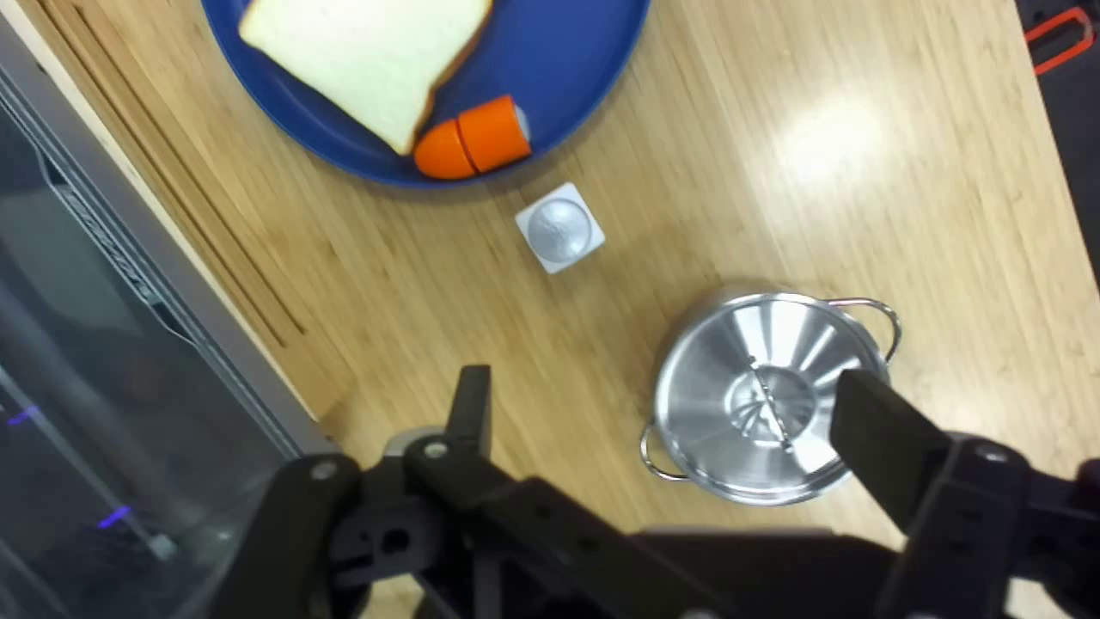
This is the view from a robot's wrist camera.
[request] The white shaker at [559, 229] width? Report lengths in inches.
[reply] 1.4 inches
[request] depth from camera for the white shaker at [559, 229]
Report lengths in inches.
[reply] 12.4 inches
[request] Along the viewing direction, how far away is the lid at [705, 404]? Report lengths in inches.
[reply] 13.3 inches
